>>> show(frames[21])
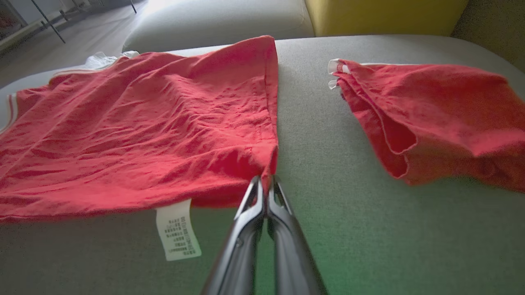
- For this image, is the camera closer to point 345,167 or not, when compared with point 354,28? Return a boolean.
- True
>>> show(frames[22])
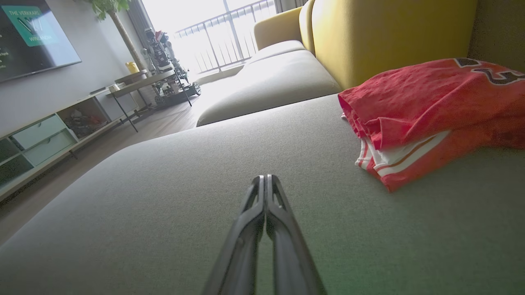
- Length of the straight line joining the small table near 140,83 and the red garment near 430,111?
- 262.9 cm
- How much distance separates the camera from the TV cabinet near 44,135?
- 177.4 cm
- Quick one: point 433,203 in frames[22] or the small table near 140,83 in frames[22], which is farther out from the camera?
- The small table near 140,83 in frames[22]
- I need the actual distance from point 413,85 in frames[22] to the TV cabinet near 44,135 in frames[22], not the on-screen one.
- 267.3 cm
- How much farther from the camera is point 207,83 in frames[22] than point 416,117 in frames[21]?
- 337.9 cm
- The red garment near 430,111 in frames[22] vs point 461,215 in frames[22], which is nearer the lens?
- Point 461,215 in frames[22]
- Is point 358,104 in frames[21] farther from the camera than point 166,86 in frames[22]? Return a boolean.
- False
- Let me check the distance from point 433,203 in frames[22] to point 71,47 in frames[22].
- 354.5 cm
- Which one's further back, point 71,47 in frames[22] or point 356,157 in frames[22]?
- Point 71,47 in frames[22]
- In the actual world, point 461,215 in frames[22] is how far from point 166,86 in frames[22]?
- 327.9 cm
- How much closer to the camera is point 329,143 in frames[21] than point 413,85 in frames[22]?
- 4.1 cm
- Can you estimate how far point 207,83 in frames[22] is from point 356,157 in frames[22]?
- 362.3 cm
